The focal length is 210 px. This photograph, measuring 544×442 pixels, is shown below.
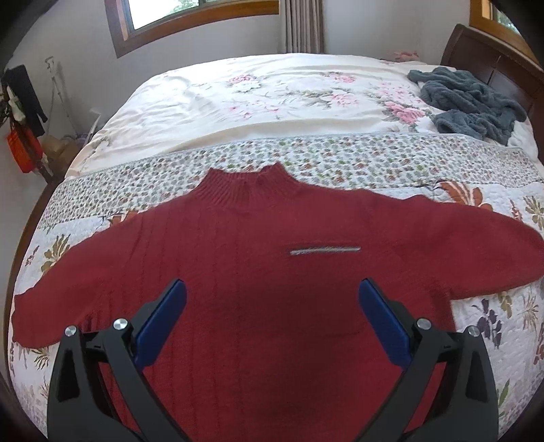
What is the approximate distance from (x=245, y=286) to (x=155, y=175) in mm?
306

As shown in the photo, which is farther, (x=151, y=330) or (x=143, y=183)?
(x=143, y=183)

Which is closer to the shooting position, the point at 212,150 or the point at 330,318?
the point at 330,318

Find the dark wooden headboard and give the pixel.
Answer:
[490, 58]

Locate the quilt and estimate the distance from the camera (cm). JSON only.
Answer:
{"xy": [340, 159], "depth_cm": 35.2}

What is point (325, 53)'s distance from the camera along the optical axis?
1.124 m

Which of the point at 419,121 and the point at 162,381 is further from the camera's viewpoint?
the point at 419,121

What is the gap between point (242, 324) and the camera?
0.610 ft

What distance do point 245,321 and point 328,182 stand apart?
0.239 meters

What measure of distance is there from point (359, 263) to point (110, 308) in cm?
31.0

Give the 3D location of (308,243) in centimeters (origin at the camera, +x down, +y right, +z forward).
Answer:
(2.4, 4.2, 24.0)

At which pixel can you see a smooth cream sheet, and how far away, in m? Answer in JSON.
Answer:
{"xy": [258, 98], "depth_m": 0.539}

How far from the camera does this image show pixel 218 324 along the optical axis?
0.185 meters

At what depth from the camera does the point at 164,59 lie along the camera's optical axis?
113.8 cm

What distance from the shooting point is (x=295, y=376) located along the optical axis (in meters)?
0.153

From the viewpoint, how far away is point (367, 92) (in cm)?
52.3

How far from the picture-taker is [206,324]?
7.25 inches

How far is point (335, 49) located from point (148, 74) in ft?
5.036

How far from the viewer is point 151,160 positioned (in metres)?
0.395

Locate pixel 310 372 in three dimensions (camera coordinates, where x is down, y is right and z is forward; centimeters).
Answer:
(13.9, 3.5, 15.4)
